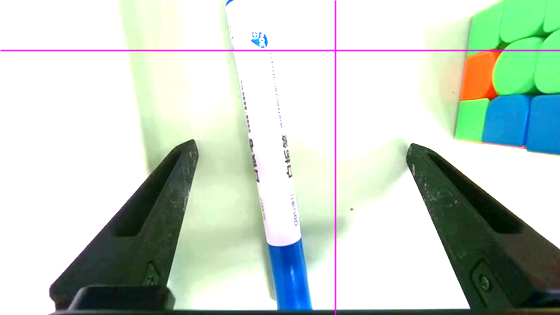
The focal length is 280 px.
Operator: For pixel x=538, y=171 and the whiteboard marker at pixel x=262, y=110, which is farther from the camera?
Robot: Pixel x=538, y=171.
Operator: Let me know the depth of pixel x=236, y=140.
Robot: 13.0 cm.
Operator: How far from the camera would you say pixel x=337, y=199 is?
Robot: 13.4 cm.
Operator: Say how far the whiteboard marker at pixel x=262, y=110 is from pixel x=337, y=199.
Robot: 5.6 cm.
